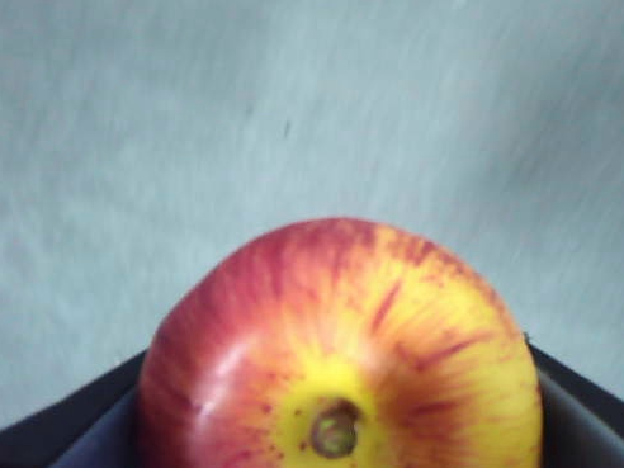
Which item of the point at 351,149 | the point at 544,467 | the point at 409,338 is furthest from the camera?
the point at 351,149

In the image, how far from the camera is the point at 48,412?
9.3 centimetres

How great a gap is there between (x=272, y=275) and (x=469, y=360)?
0.03 meters

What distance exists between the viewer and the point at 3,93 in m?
0.36

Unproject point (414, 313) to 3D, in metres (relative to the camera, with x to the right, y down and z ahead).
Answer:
(0.016, 0.012, 0.086)

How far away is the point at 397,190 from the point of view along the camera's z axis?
32.8cm

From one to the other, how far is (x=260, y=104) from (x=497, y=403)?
28.1cm

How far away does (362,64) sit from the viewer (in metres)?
0.34

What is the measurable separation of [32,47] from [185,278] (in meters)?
0.17

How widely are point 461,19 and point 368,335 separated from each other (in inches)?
11.57

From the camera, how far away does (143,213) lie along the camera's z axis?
345mm

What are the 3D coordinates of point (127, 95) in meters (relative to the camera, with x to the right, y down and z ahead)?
(-0.110, -0.083, 0.351)

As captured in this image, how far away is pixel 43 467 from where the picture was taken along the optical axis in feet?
0.26

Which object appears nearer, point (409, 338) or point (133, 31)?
point (409, 338)

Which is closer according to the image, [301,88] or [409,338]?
[409,338]

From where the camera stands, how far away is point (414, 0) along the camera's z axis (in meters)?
0.34

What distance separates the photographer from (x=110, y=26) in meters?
0.35

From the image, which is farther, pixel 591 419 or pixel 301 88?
pixel 301 88

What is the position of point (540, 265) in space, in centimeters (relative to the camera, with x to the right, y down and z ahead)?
(12.9, 1.8, 31.5)

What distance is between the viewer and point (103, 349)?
342mm

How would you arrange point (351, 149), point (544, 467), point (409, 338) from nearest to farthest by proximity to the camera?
point (409, 338) < point (544, 467) < point (351, 149)

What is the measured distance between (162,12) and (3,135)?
0.398ft

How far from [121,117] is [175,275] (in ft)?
0.33
